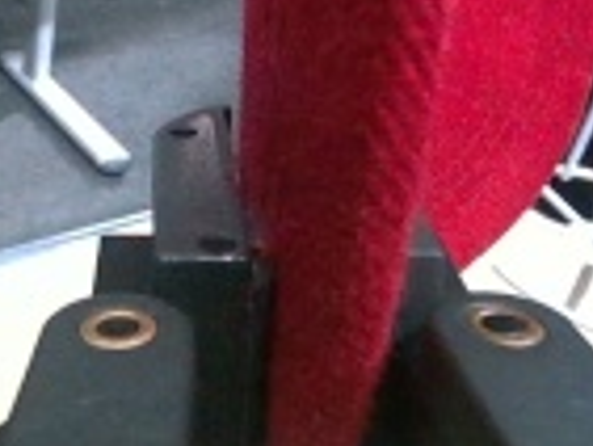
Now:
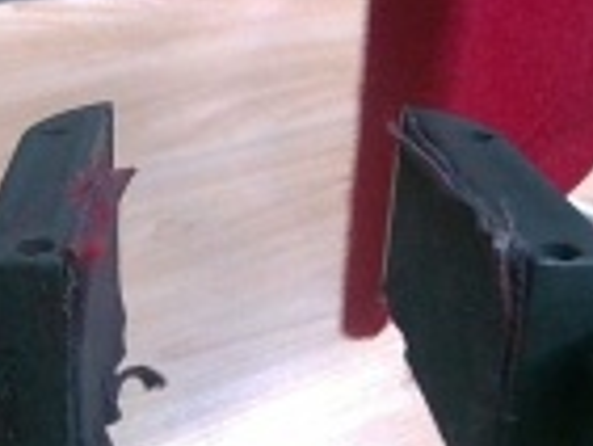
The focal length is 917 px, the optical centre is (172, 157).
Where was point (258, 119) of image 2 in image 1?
hidden
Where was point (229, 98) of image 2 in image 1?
hidden
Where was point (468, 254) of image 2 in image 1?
on the gripper
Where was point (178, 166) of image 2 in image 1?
out of view
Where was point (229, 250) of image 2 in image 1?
out of view
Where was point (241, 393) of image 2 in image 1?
out of view
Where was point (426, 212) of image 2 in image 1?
on the gripper
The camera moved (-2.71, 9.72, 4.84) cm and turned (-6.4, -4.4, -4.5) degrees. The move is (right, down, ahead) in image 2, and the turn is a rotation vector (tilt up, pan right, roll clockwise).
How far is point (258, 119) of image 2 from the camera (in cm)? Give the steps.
Match in image 1: hidden, so can't triangulate
Depth by eye ~ 46.5 cm
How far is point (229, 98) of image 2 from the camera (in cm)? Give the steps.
Match in image 1: hidden, so can't triangulate
Depth by eye ~ 47.6 cm
